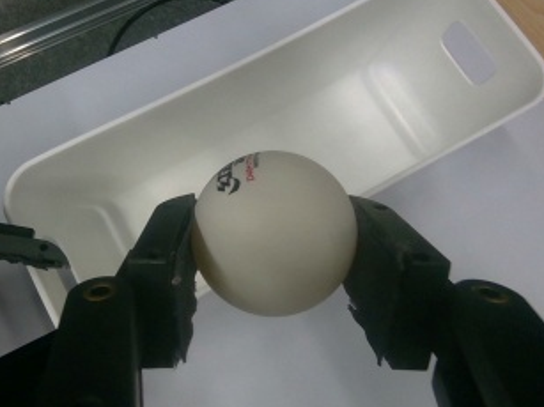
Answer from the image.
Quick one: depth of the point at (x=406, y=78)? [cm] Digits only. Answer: 29.9
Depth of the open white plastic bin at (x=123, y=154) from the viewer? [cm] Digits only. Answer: 21.6
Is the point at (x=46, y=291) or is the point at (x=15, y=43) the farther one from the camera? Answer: point at (x=15, y=43)
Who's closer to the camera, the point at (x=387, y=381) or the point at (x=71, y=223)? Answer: point at (x=71, y=223)
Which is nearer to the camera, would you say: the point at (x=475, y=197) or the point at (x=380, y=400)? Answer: point at (x=380, y=400)
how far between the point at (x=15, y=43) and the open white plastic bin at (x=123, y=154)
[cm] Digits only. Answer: 107.9
